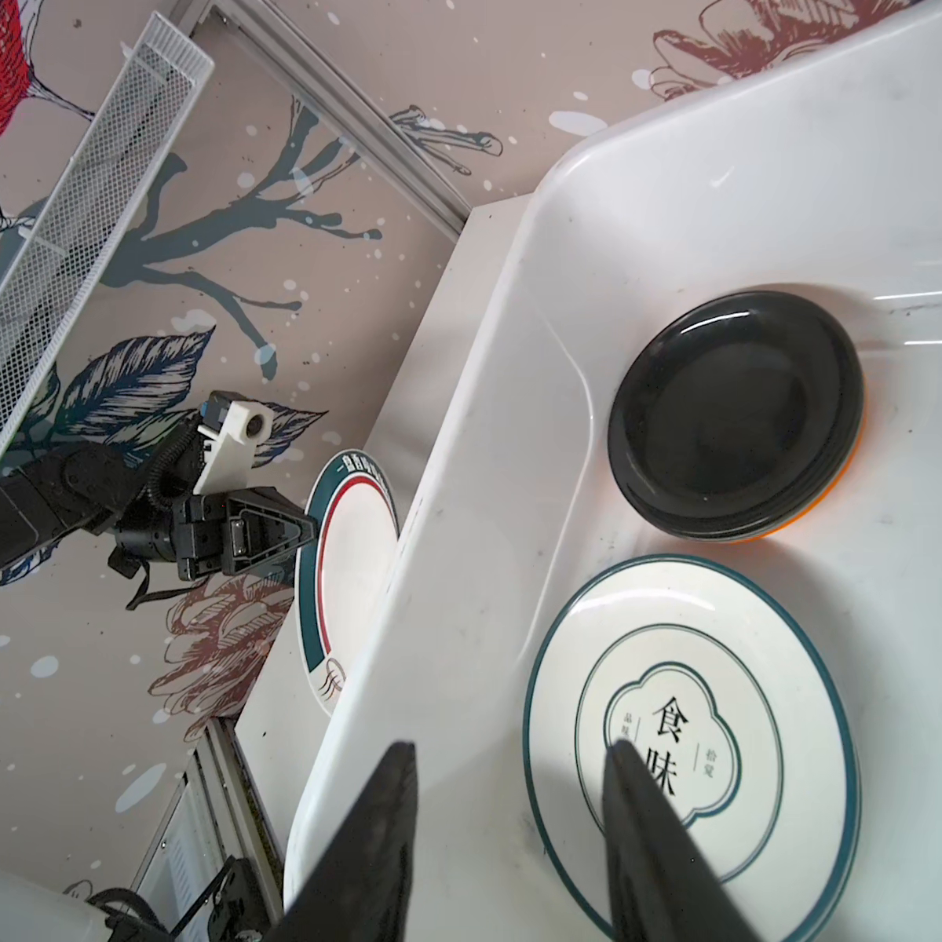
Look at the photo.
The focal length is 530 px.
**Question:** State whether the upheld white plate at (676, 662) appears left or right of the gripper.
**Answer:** My answer: right.

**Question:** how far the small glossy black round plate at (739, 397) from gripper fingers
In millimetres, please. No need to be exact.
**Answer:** Looks like 284 mm.

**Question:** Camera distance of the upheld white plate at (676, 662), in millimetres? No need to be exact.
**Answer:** Depth: 298 mm.

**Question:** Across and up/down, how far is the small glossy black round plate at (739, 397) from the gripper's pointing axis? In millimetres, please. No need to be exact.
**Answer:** It's 144 mm right and 25 mm down in the gripper's frame.

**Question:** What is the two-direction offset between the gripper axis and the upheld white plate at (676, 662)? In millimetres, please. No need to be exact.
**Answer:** In the gripper's frame, pointing the fingers straight at the upheld white plate at (676, 662) calls for a shift of 97 mm right and 140 mm down.

